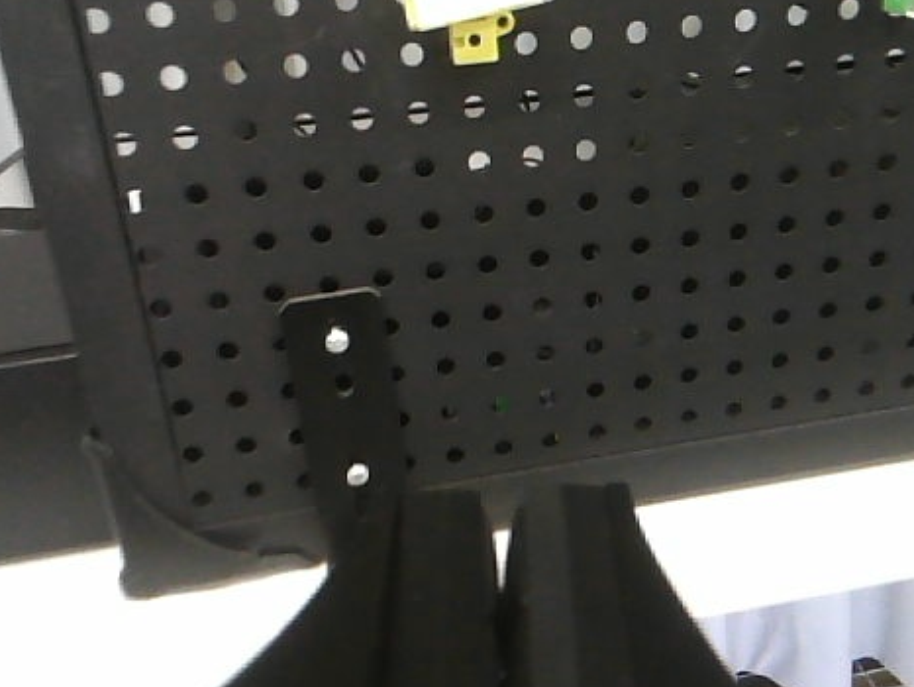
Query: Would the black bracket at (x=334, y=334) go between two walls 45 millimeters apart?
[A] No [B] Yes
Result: [B]
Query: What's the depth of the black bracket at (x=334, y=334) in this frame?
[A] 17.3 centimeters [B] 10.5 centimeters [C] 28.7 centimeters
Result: [C]
